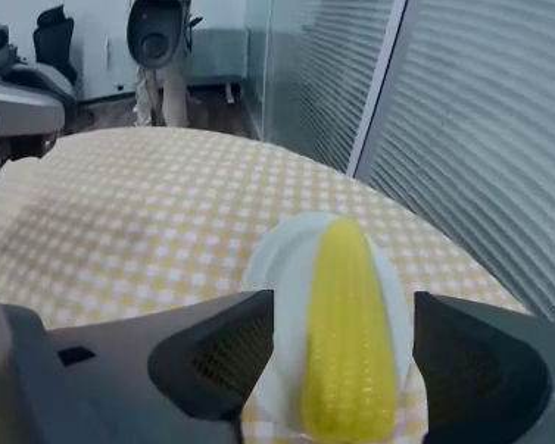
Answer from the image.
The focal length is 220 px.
depth from camera for point x=424, y=263
Use centimetres. No need to be exact. Digits only.
19
depth from camera for the cob at pixel x=346, y=327
Use centimetres. No need to be exact. Digits only.
12
depth from camera for point x=284, y=155
Use centimetres. No need to be exact. Digits only.
31
